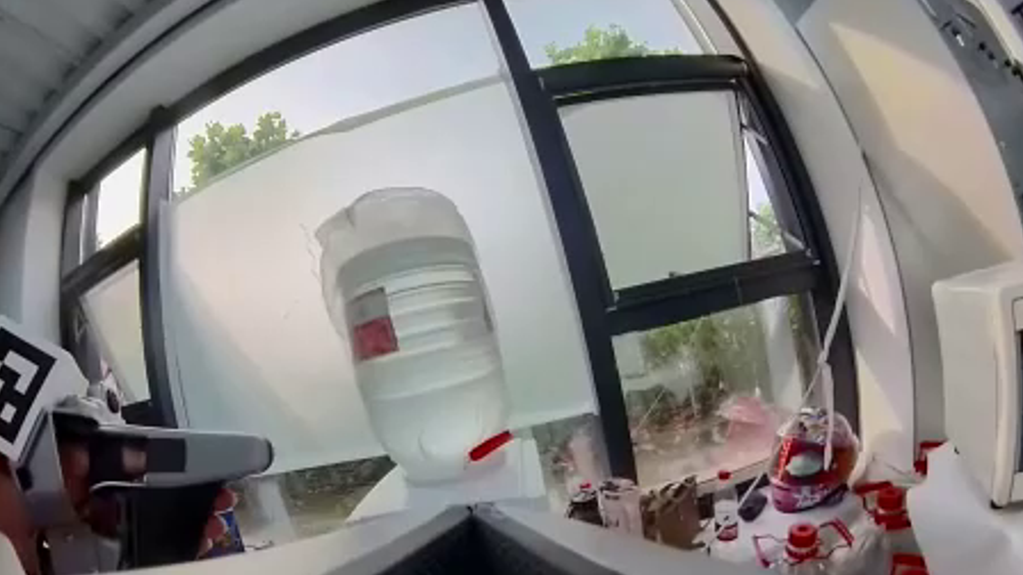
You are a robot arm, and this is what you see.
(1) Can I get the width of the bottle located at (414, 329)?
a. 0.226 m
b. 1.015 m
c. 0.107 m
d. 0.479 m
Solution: a
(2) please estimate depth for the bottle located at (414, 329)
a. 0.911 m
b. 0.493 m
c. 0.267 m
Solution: b
